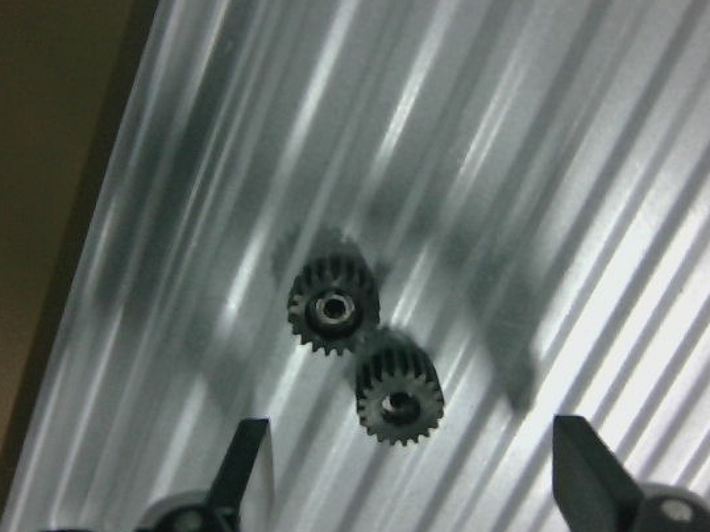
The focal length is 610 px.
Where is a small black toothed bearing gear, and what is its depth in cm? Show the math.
Position in the image: (333, 296)
Edges: (333, 254), (333, 349)
Apparent span = 349 - 254 = 95 px
Physical span ≈ 2.2 cm
Distance from the camera = focal length * physical span / apparent span = 610 * 2.2 / 95 = 14.1 cm
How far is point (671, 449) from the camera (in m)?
0.165
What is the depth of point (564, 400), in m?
0.160
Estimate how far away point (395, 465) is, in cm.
16.4
